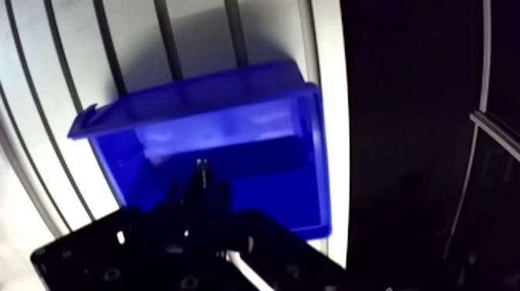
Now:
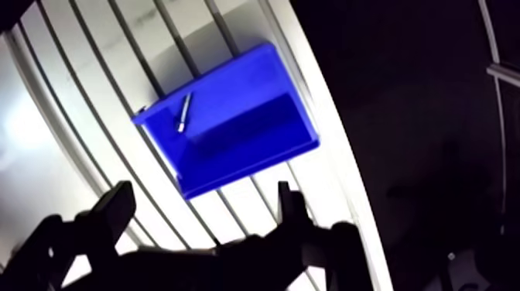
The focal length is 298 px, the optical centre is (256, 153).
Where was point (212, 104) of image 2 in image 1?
[189, 124]
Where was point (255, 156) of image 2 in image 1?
hidden
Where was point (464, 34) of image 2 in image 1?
[460, 75]
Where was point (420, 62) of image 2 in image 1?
[408, 90]
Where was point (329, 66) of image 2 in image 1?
hidden
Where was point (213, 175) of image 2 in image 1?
hidden
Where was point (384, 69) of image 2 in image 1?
[370, 87]
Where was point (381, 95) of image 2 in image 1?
[358, 112]
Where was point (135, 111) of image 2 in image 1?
[83, 107]
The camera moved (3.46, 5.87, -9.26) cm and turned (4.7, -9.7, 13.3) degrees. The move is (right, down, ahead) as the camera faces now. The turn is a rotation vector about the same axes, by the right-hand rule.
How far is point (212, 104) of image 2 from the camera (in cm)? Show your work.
Match in image 1: (189, 124)
Lens distortion: small
Corrected for the turn = (189, 124) rotated by (-4.7, 9.7, -13.3) degrees = (238, 159)
Shift in y = 159 - 104 = 55 px
Pixels from centre = 159 - 153 = 6 px
Depth = (focal length · move down - pixels from centre · move ahead) / shift = (298 · 5.87 - 6 · (-9.26)) / 55 = (1749.26 - (-55.56)) / 55 = 1804.82 / 55 = 32.8 cm
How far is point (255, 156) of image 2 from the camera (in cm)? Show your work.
Match in image 1: hidden, so can't triangulate
Estimated depth ≈ 29.3 cm
